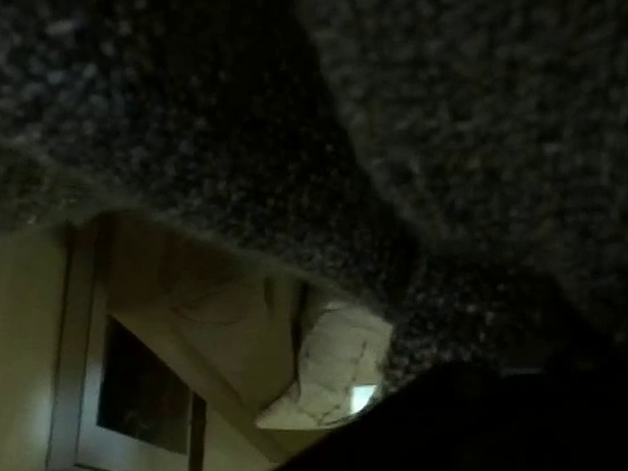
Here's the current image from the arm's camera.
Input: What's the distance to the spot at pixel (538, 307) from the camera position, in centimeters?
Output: 14
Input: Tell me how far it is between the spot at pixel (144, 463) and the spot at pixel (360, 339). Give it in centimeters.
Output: 62
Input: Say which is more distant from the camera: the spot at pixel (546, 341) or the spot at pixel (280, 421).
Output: spot at pixel (280, 421)
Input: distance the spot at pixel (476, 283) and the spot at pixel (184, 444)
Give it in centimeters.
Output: 165
